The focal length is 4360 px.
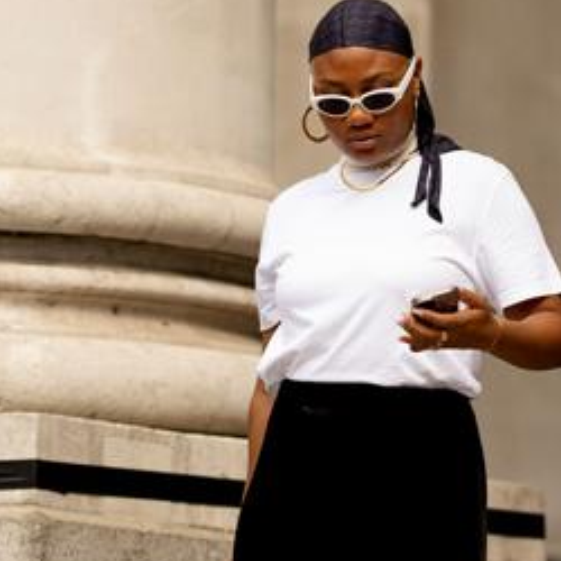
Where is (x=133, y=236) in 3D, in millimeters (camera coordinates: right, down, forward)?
(-327, -97, 9722)

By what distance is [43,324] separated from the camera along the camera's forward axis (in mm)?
9614

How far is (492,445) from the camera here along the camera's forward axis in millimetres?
15018

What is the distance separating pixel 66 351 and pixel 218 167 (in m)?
0.71

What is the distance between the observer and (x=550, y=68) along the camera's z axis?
15.4 meters

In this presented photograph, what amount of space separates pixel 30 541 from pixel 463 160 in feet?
4.42

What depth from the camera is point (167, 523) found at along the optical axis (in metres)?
9.29

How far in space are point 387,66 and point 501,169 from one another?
34 centimetres

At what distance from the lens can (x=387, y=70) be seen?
313 inches

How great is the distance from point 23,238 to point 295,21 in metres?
5.22

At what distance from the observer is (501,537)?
10.2m

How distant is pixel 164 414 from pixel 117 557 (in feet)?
2.29

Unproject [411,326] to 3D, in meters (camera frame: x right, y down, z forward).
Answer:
(0.23, 0.08, 7.52)

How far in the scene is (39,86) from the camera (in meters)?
9.69

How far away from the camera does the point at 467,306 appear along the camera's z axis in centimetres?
761

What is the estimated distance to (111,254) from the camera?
32.0ft

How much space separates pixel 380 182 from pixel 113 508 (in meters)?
1.38

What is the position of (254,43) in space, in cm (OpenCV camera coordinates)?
(-6, -55, 1010)
